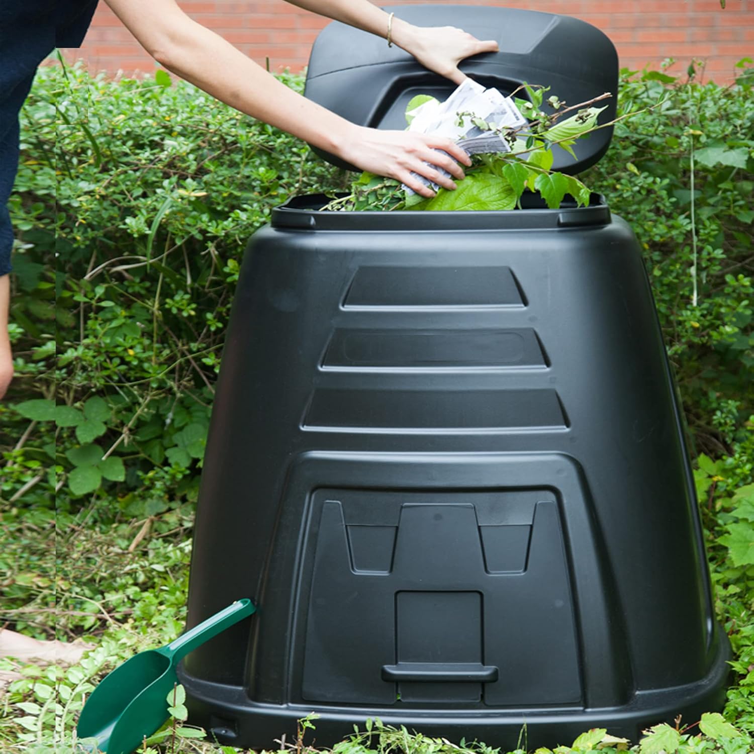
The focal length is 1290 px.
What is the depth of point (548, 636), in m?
1.662
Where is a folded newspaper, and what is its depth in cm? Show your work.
Pixel: (464, 119)
Edges: (409, 129), (516, 107)
Apparent size = sqrt((516 - 409)^2 + (129 - 107)^2) = 109 px
Physical size ≈ 15.3 cm
Depth = focal length * physical size / apparent size = 1290 * 15.3 / 109 = 181.1 cm
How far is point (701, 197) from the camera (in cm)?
252.6
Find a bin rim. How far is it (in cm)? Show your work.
Pixel: (425, 219)
Edges: (271, 216), (609, 216)
Apparent size = 609 - 271 = 338 px
Physical size ≈ 43.5 cm
Depth = focal length * physical size / apparent size = 1290 * 43.5 / 338 = 166.0 cm
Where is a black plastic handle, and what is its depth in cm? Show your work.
Pixel: (440, 672)
Edges: (382, 671), (497, 672)
Apparent size = sqrt((497 - 382)^2 + (672 - 671)^2) = 115 px
Physical size ≈ 14.9 cm
Depth = focal length * physical size / apparent size = 1290 * 14.9 / 115 = 167.1 cm
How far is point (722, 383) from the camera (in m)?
2.698
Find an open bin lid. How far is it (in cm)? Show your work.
Pixel: (517, 62)
Edges: (309, 69), (617, 69)
Apparent size = 617 - 309 = 308 px
Physical size ≈ 47.9 cm
Depth = focal length * physical size / apparent size = 1290 * 47.9 / 308 = 200.6 cm
